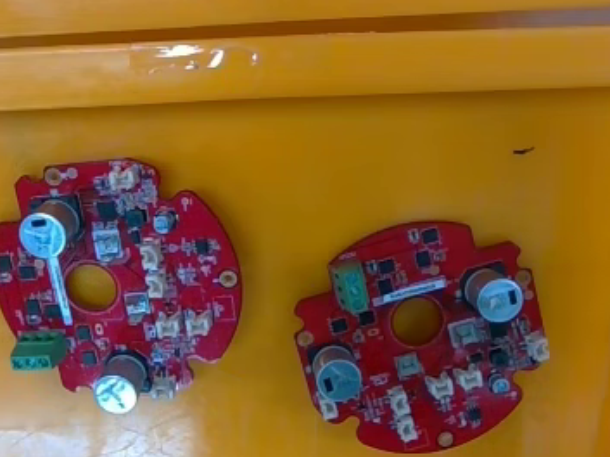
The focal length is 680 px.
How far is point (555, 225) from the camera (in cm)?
25.4
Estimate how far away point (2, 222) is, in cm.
24.5
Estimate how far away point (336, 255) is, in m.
0.254
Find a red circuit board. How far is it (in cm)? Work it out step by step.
Pixel: (439, 260)
Opposite edges: (303, 365), (540, 309)
Size in pixels = sqrt((540 - 303)^2 + (365 - 309)^2) = 244 px
Real size: about 9.2 cm
Distance = focal length * real size / size in pixels = 680 * 9.2 / 244 = 25.6 cm
